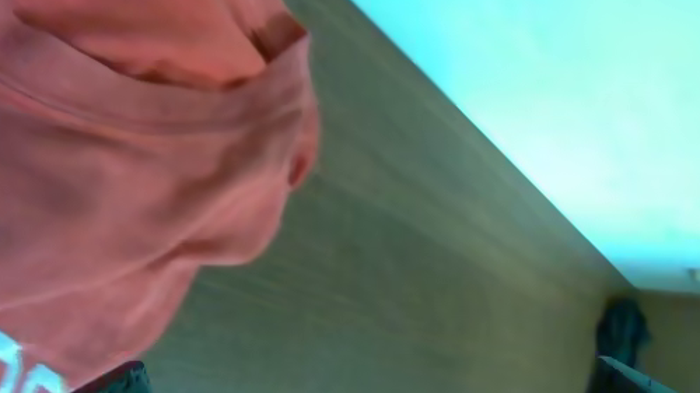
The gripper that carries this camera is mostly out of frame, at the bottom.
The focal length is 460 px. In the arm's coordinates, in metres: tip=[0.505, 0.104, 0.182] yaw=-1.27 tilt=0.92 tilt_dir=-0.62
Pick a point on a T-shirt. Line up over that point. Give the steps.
T-shirt: pixel (93, 153)
Where the gripper would land: (143, 315)
Offset right in the picture: about -0.024 m
Offset up in the picture: about 0.059 m
Picture right, in the arm's axes = (cos(yaw), sin(yaw)) = (cos(-1.27), sin(-1.27)) = (0.296, -0.955)
Picture up, in the arm's axes = (-sin(yaw), cos(yaw)) = (0.955, 0.296)
Move = offset right * picture right + offset up * picture up = -0.024 * (0.296, -0.955) + 0.059 * (0.955, 0.296) = (0.049, 0.040) m
New position = tip + move = (0.505, 0.104) + (0.049, 0.040) = (0.554, 0.144) m
Distance to move = sqrt(0.049^2 + 0.040^2) = 0.063 m
Lined up before moving (within 0.02 m)? 0.063 >= 0.02, so no
